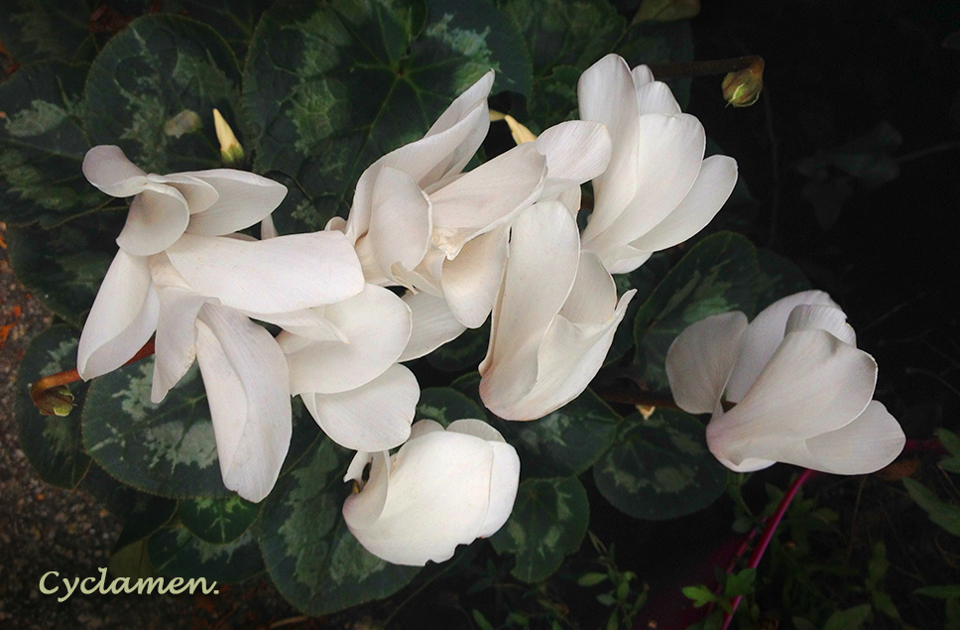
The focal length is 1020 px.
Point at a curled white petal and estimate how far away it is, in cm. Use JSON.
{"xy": [244, 399], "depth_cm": 23.1}
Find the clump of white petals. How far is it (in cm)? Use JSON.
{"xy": [211, 301], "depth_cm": 22.7}
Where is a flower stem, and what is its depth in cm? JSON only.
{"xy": [72, 378], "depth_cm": 28.1}
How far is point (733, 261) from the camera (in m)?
0.412
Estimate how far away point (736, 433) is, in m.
0.273
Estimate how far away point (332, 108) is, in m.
0.332
